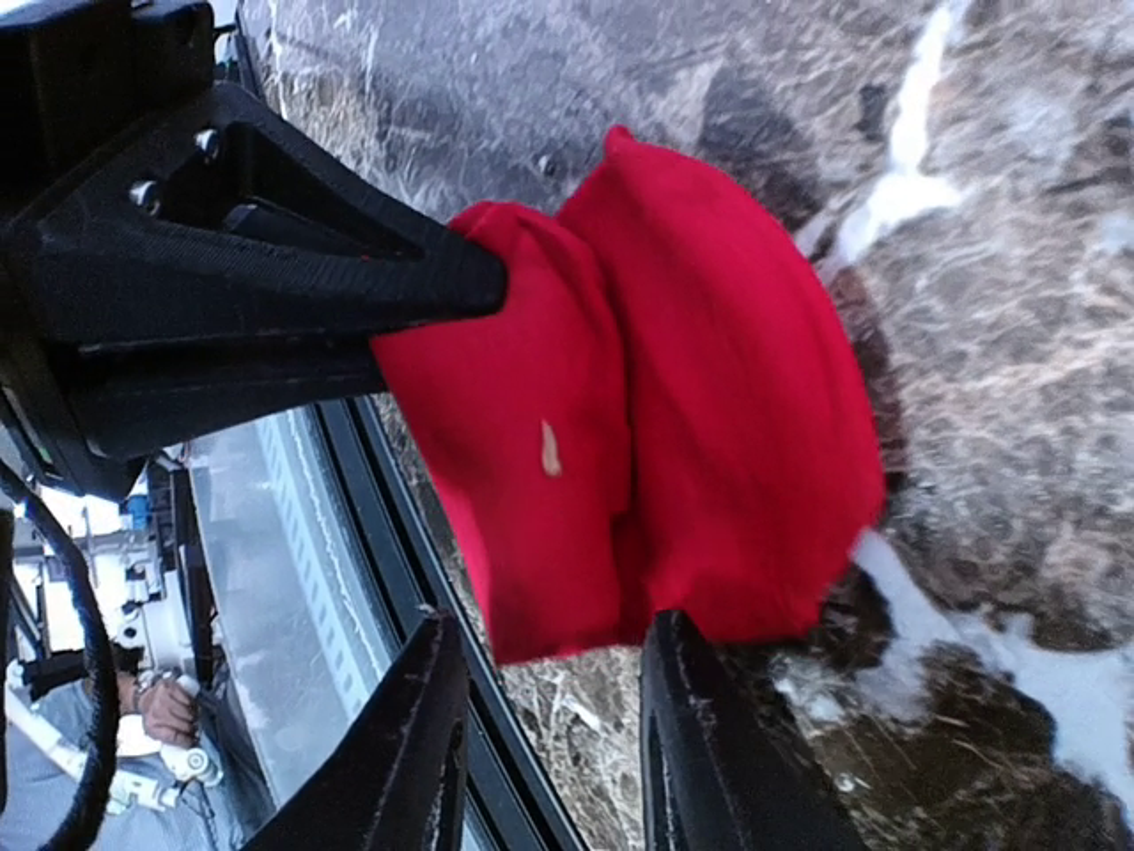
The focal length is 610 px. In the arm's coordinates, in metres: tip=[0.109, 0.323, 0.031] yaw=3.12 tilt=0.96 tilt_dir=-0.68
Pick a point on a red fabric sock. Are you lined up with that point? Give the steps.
Red fabric sock: at (647, 442)
Going straight down, the gripper lands at: (611, 623)
Gap right in the image ≈ -0.001 m
Gap up in the image ≈ 0.026 m
Image right, in the arm's axes = (cos(yaw), sin(yaw)) = (cos(3.12), sin(3.12)) = (-1.000, 0.022)
Image up, in the arm's axes = (-sin(yaw), cos(yaw)) = (-0.022, -1.000)
Move = gap right × image right + gap up × image up = -0.001 × (-1.000, 0.022) + 0.026 × (-0.022, -1.000) = (0.000, -0.026) m
Target = tip + move = (0.109, 0.323) + (0.000, -0.026) = (0.109, 0.297) m
Distance to move = √(0.000² + (-0.026)²) = 0.026 m
Lined up (within 0.02 m)? 0.026 ≥ 0.02, so no
